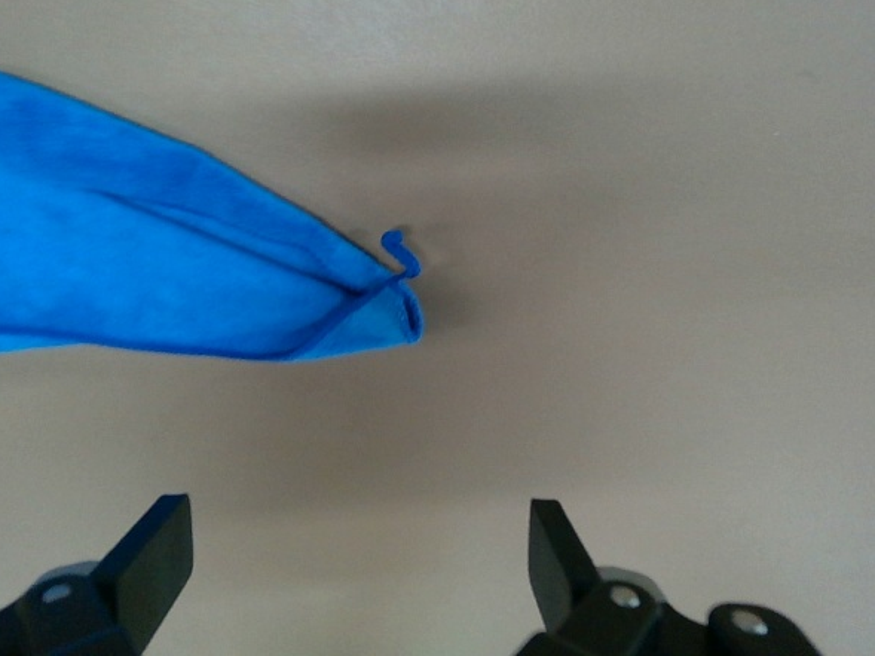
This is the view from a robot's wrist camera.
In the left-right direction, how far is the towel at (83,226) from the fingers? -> left: 6.2 inches
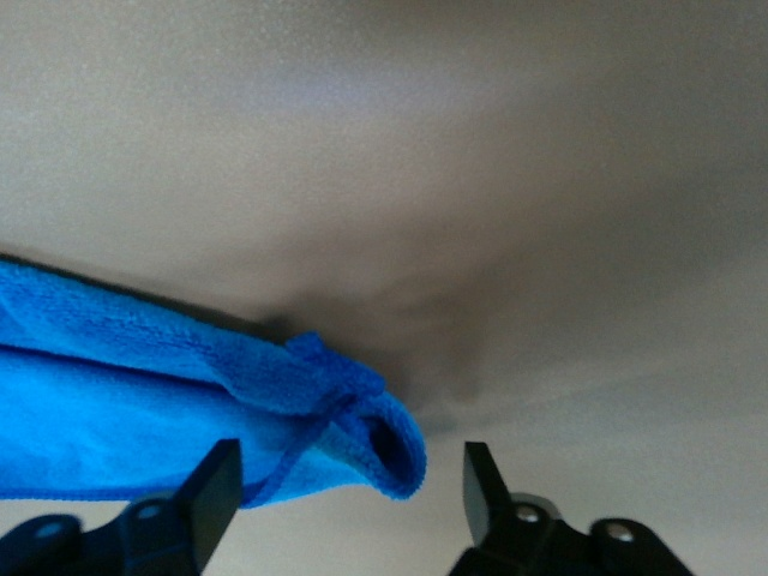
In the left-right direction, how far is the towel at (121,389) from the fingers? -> left: 3.3 inches
